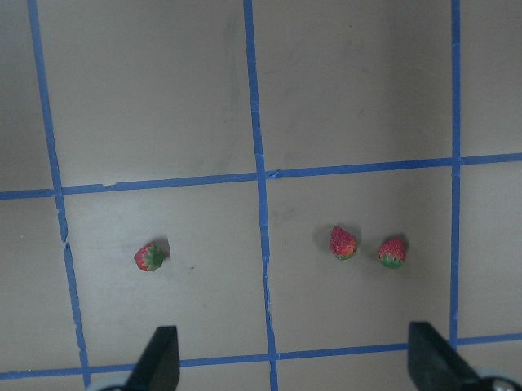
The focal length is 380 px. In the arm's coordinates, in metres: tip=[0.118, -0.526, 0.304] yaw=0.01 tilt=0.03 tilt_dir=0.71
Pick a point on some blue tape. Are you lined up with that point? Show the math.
Blue tape: at (254, 79)
Where the gripper would land: (269, 222)
Gap right in the picture ≈ -0.014 m
Gap up in the picture ≈ 0.169 m
Picture right, in the arm's axes = (cos(yaw), sin(yaw)) = (cos(0.01), sin(0.01)) = (1.000, 0.010)
Picture up, in the arm's axes = (-sin(yaw), cos(yaw)) = (-0.010, 1.000)
Move = gap right × picture right + gap up × picture up = -0.014 × (1.000, 0.010) + 0.169 × (-0.010, 1.000) = (-0.016, 0.169) m
Goal = tip + move = (0.118, -0.526) + (-0.016, 0.169) = (0.102, -0.357) m
Distance to move = √((-0.016)² + 0.169²) = 0.170 m
Lined up (within 0.02 m)? 0.170 ≥ 0.02, so no
